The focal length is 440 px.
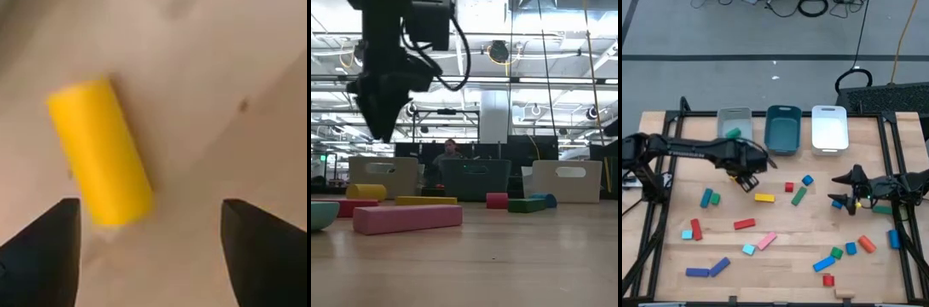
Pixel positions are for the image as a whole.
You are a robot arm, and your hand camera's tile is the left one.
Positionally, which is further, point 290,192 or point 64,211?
point 290,192

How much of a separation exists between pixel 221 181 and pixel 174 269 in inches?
1.93

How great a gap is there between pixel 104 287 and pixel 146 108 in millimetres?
92

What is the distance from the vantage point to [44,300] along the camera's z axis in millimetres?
73

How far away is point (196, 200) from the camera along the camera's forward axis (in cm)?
20.3

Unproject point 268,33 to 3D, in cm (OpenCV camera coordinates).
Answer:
(4.6, -4.9, 18.4)

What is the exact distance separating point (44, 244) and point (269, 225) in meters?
0.043

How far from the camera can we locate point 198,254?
0.209m

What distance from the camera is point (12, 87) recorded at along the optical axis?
0.202 m

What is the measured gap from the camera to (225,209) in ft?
0.341

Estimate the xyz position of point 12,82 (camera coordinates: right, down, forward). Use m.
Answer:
(-0.066, -0.034, 0.201)

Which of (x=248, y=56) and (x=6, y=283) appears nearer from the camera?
(x=6, y=283)

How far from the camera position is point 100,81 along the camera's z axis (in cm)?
17.9

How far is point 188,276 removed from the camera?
0.212 m

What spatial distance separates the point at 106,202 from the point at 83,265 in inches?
2.09

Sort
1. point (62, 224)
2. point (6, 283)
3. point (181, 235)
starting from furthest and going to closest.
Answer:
point (181, 235), point (62, 224), point (6, 283)

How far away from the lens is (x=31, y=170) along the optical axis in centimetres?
21.0

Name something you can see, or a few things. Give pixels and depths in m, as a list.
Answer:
- yellow cylinder (100, 152): 0.178 m
